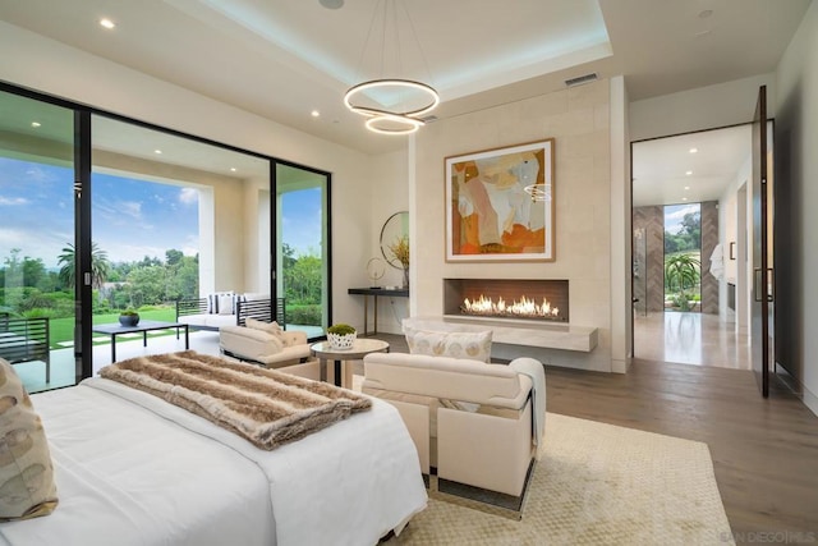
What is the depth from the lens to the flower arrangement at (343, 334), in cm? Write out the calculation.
Edge pixels: (326, 335), (356, 335)
Actual size across the view: about 23.9 cm
Apparent size = 356 - 326 = 30 px
Focal length: about 420 px
Depth = focal length * actual size / apparent size = 420 * 23.9 / 30 = 334.6 cm
